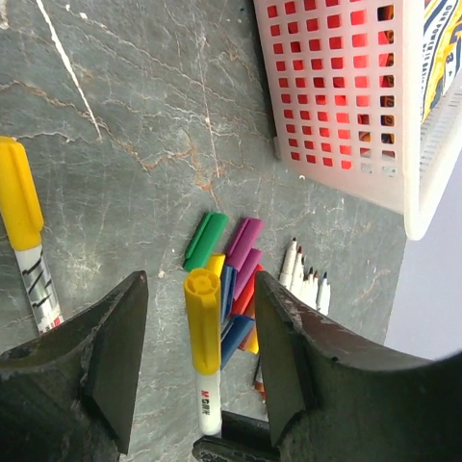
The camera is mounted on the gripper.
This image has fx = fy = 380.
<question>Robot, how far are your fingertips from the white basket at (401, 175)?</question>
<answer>5.4 in</answer>
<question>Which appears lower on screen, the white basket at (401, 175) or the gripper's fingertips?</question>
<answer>the gripper's fingertips</answer>
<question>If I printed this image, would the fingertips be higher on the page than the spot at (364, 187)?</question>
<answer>no</answer>
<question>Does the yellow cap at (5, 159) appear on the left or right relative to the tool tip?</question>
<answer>left</answer>
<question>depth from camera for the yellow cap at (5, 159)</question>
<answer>5.0 in</answer>
